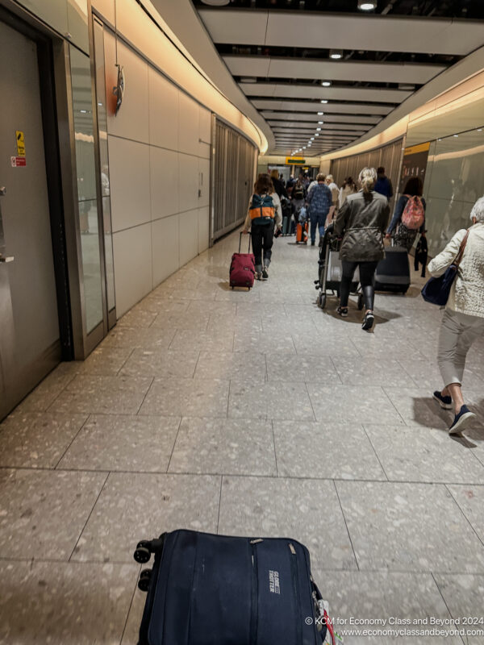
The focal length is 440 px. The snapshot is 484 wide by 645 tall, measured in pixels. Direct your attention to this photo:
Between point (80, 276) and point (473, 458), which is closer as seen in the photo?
point (473, 458)

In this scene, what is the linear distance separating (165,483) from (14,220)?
2078 mm

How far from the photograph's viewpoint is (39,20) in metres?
2.99

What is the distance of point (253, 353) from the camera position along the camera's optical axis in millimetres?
4344

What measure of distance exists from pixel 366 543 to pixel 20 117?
344cm

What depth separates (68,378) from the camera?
367 cm

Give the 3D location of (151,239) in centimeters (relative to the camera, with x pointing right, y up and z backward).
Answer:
(-130, 119, -629)

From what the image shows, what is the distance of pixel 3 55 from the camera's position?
9.36 ft

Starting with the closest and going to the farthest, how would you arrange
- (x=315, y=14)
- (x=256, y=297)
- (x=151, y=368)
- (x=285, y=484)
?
1. (x=285, y=484)
2. (x=151, y=368)
3. (x=315, y=14)
4. (x=256, y=297)

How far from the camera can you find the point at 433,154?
10305 millimetres

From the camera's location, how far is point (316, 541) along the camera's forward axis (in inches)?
83.5

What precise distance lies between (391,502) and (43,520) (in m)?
1.81

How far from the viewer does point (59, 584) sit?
1.84 m

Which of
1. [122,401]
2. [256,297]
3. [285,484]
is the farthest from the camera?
[256,297]

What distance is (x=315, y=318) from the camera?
5555mm

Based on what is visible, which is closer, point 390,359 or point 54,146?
point 54,146

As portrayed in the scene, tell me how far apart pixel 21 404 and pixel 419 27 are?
5928mm

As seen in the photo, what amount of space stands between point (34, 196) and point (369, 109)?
9812mm

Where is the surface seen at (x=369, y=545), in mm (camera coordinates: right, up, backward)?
(610, -1071, -2111)

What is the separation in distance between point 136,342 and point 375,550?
3.09 metres

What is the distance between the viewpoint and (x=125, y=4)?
473 centimetres

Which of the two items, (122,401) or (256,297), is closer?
(122,401)

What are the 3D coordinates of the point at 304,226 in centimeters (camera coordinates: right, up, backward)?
(172, 263, -1209)
